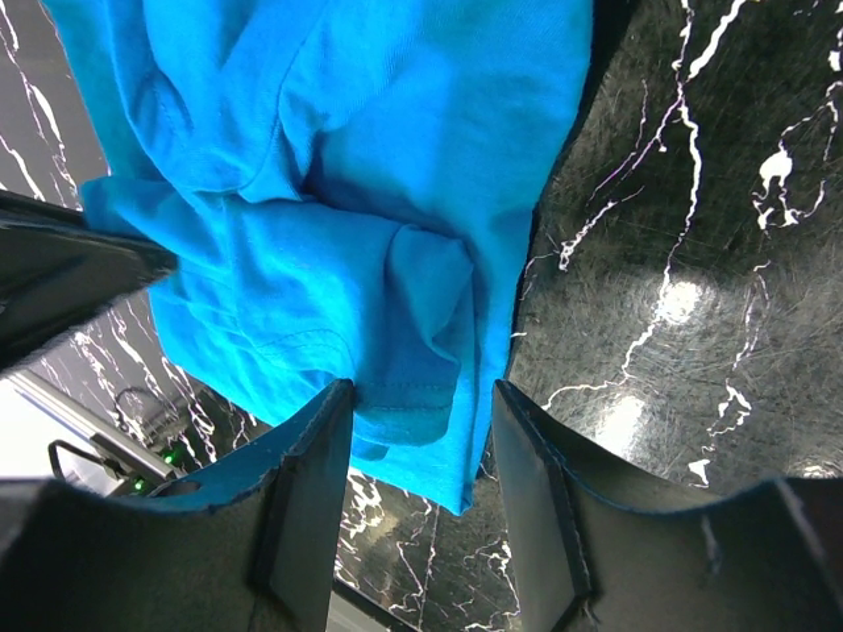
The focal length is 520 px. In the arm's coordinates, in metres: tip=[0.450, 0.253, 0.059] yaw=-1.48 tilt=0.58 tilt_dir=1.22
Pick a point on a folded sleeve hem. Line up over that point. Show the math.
Folded sleeve hem: pixel (419, 382)
Spot straight below the gripper: (442, 362)
Error right in the image ~ -0.004 m
Error up in the image ~ -0.005 m
Image right, in the arm's axes = (cos(yaw), sin(yaw)) = (cos(-1.48), sin(-1.48)) = (0.091, -0.996)
Image up, in the arm's axes = (-sin(yaw), cos(yaw)) = (0.996, 0.091)
Move = error right * image right + error up * image up = -0.004 * (0.091, -0.996) + (-0.005) * (0.996, 0.091) = (-0.005, 0.004) m
Goal = tip + move = (0.450, 0.253) + (-0.005, 0.004) = (0.445, 0.257) m
Distance to move = sqrt((-0.005)**2 + 0.004**2) = 0.006 m
Lined up to begin with (within 0.02 m)? 0.006 < 0.02, so yes
